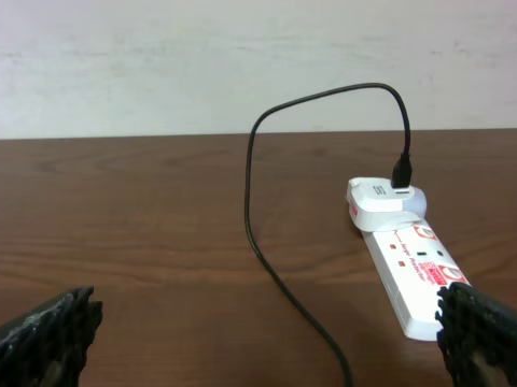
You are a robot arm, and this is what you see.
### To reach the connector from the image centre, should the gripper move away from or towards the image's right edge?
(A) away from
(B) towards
(B) towards

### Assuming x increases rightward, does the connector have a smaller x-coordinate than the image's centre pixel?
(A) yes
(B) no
(B) no

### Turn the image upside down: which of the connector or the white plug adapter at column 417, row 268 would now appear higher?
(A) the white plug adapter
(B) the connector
(A) the white plug adapter

